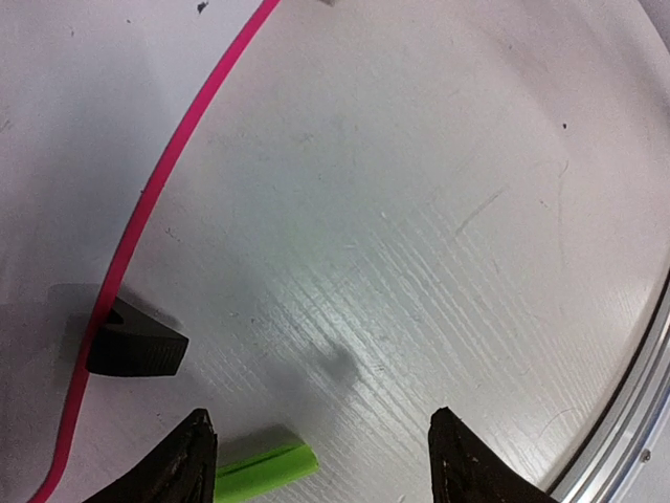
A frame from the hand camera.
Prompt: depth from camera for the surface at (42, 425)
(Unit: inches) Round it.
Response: It's roughly 3in from the lens.

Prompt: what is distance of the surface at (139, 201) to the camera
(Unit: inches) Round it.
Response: I'd say 3in.

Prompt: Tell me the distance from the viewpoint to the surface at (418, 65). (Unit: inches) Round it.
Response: Looks like 6in.

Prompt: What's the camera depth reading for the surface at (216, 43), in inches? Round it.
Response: Roughly 3in.

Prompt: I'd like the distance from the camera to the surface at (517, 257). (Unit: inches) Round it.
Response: That's 6in.

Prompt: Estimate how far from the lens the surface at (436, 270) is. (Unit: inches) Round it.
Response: 5in, roughly.

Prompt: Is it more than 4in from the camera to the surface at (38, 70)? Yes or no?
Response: no

